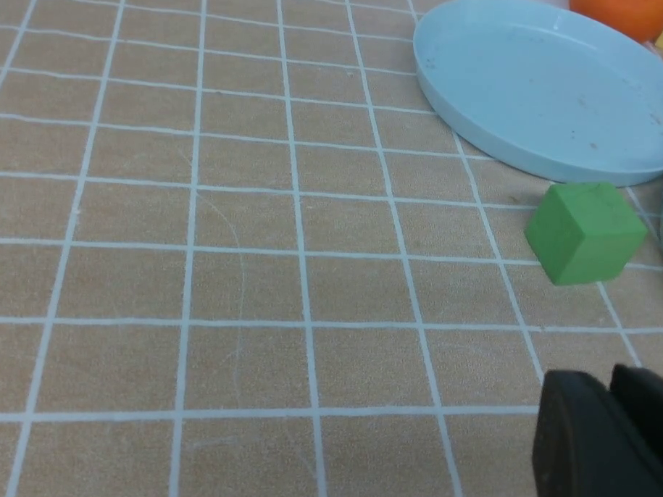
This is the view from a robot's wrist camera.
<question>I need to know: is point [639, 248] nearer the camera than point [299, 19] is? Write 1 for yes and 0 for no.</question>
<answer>1</answer>
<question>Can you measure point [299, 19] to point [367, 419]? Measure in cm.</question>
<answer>~28.9 cm</answer>
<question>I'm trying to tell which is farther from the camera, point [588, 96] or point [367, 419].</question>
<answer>point [588, 96]</answer>
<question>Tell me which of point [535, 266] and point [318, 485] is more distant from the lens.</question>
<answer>point [535, 266]</answer>
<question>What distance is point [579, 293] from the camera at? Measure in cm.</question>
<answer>~29.7 cm</answer>
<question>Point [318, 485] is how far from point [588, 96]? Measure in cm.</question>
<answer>~32.1 cm</answer>
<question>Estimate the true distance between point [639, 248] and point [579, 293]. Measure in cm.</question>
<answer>~5.6 cm</answer>
